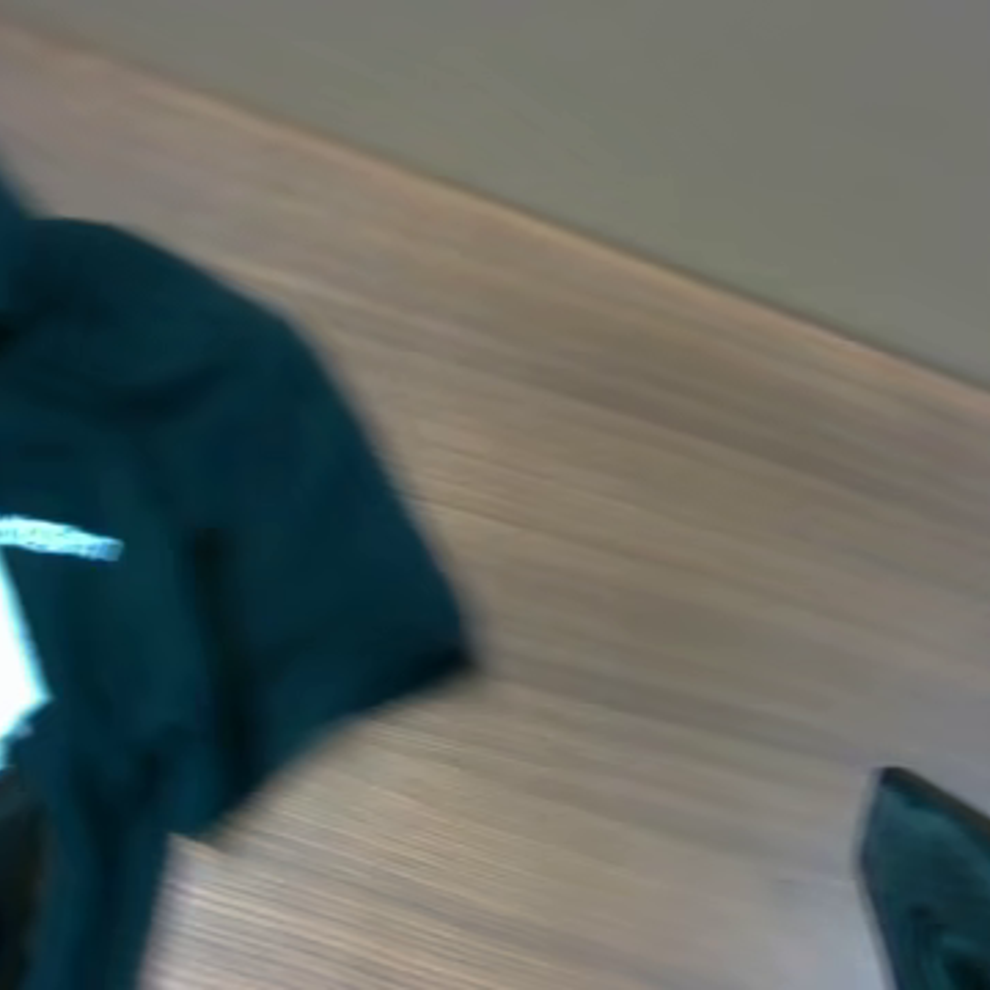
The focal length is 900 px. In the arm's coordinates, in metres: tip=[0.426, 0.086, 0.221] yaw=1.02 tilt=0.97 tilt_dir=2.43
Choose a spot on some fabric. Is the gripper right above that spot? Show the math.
Fabric: at (163, 430)
Spot straight below the gripper: (301, 924)
Gap right in the image: about -0.069 m
Gap up in the image: about 0.172 m
Image right, in the arm's axes = (cos(yaw), sin(yaw)) = (cos(1.02), sin(1.02)) = (0.523, 0.852)
Image up, in the arm's axes = (-sin(yaw), cos(yaw)) = (-0.852, 0.523)
Move = gap right * image right + gap up * image up = -0.069 * (0.523, 0.852) + 0.172 * (-0.852, 0.523) = (-0.183, 0.031) m
Goal = tip + move = (0.426, 0.086) + (-0.183, 0.031) = (0.243, 0.117) m
Length of the move = sqrt((-0.183)^2 + 0.031^2) = 0.186 m
Lined up (within 0.02 m)? 0.186 >= 0.02, so no
